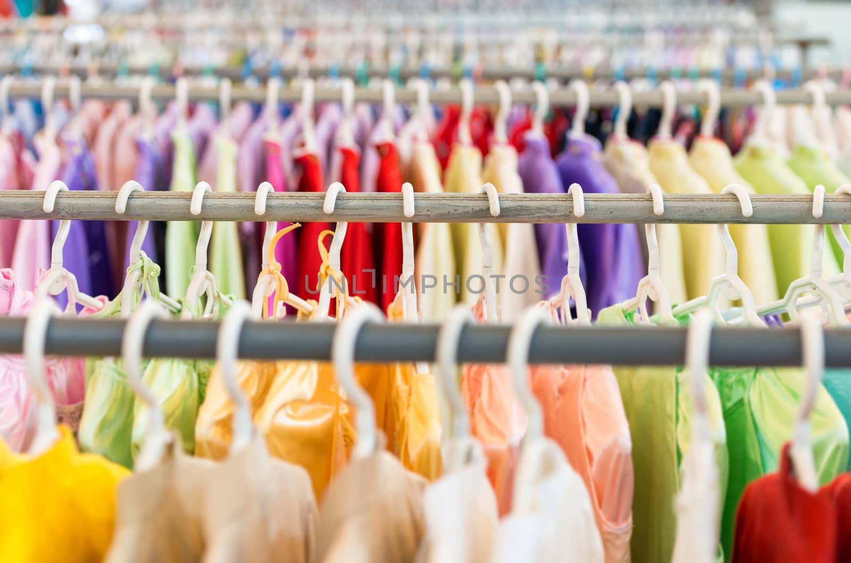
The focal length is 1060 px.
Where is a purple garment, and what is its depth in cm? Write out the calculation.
Pixel: (602, 239)
Edge pixels: (578, 137), (619, 300)
Size in pixels = √((619 − 578)² + (300 − 137)²) = 168 px
Real size ≈ 22.3 cm
Depth = focal length × real size ÷ size in pixels = 1060 × 22.3 ÷ 168 = 140.7 cm
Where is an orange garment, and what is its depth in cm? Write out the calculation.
Pixel: (493, 420)
Edge pixels: (476, 303), (507, 512)
Size in pixels = √((507 − 476)² + (512 − 303)²) = 211 px
Real size ≈ 21.3 cm
Depth = focal length × real size ÷ size in pixels = 1060 × 21.3 ÷ 211 = 107.0 cm
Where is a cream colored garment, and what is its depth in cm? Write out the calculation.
Pixel: (432, 240)
Edge pixels: (424, 141), (439, 320)
Size in pixels = √((439 − 424)² + (320 − 141)²) = 180 px
Real size ≈ 23.1 cm
Depth = focal length × real size ÷ size in pixels = 1060 × 23.1 ÷ 180 = 136.0 cm
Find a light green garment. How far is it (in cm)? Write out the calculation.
Pixel: (181, 229)
Edge pixels: (177, 297), (184, 127)
Size in pixels = √((184 − 177)² + (297 − 127)²) = 170 px
Real size ≈ 22.4 cm
Depth = focal length × real size ÷ size in pixels = 1060 × 22.4 ÷ 170 = 139.7 cm
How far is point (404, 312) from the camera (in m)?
1.133
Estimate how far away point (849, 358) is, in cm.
86.7
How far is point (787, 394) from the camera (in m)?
1.029
